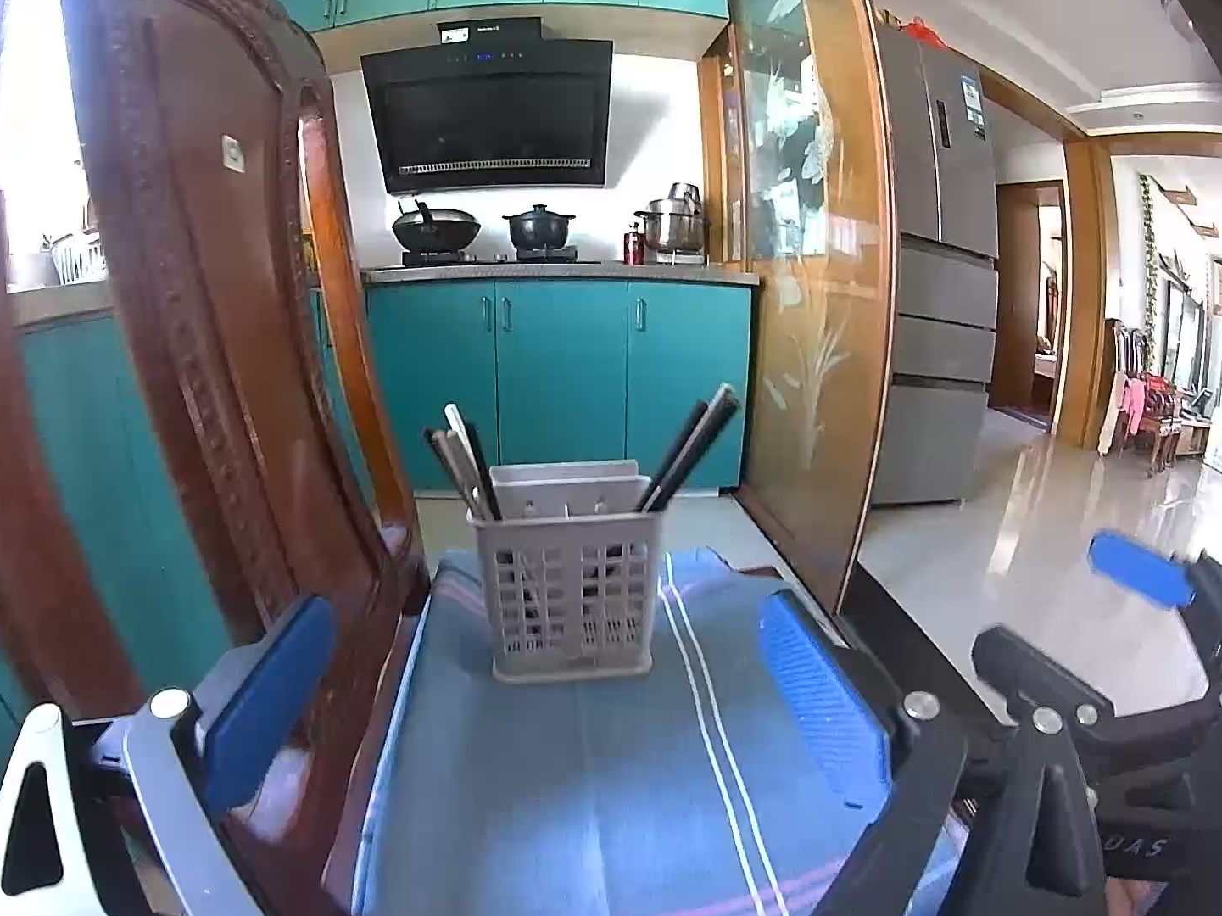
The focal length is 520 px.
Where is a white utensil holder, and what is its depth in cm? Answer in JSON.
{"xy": [569, 562], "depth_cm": 37.3}
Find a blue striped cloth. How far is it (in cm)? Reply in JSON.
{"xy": [650, 830], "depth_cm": 25.8}
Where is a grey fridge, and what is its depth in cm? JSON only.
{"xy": [941, 145], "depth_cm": 125.2}
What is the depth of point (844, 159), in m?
0.98
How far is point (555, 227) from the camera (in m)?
1.79
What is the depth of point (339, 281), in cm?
42.4
